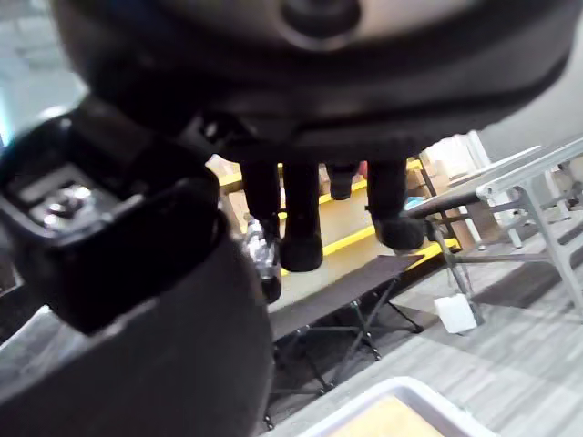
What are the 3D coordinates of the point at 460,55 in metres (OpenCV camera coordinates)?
(0.026, -0.027, 0.043)

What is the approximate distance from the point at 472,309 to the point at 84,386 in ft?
5.624

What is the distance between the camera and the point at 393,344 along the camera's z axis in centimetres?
150.6

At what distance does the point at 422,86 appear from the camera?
0.154ft

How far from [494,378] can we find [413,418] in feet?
3.060

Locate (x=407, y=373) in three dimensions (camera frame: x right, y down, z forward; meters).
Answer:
(0.483, 0.656, 1.222)

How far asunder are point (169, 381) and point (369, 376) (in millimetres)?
1484

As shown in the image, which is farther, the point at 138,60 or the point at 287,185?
the point at 287,185

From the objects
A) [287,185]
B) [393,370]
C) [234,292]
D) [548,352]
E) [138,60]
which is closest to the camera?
[138,60]

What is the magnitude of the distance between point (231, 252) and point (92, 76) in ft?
0.134

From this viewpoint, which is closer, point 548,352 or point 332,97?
point 332,97

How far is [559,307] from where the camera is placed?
1174 mm

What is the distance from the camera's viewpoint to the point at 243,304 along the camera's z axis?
0.229 feet

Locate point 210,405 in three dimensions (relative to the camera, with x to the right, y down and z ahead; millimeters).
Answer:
(-20, 42, 65)

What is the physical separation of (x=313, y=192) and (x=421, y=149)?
2.06 inches

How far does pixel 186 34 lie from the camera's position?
41 mm

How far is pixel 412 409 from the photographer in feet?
1.092

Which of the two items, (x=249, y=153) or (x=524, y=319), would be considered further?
(x=524, y=319)

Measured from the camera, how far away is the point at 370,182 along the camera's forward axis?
0.112 meters

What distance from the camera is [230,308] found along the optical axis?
6.6cm

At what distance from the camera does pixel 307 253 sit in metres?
0.115

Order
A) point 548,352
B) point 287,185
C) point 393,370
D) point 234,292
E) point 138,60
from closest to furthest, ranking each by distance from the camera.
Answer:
point 138,60, point 234,292, point 287,185, point 548,352, point 393,370

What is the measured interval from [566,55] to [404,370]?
1450 millimetres
